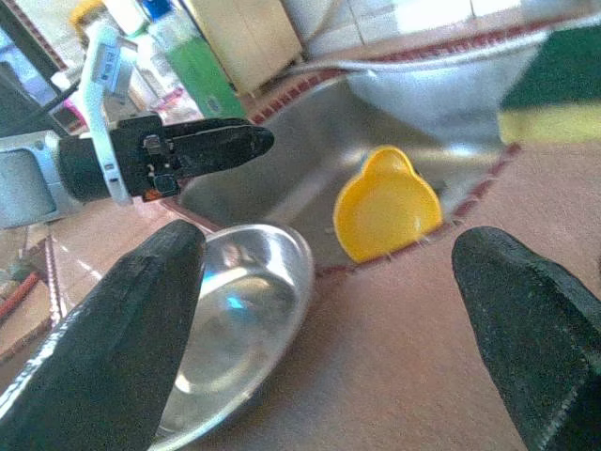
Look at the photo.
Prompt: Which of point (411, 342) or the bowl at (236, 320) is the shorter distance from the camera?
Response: point (411, 342)

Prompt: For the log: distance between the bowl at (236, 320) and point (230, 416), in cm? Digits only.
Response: 8.1

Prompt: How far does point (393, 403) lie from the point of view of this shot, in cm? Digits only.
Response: 14.1

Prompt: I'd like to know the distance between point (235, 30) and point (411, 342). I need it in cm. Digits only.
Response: 57.2

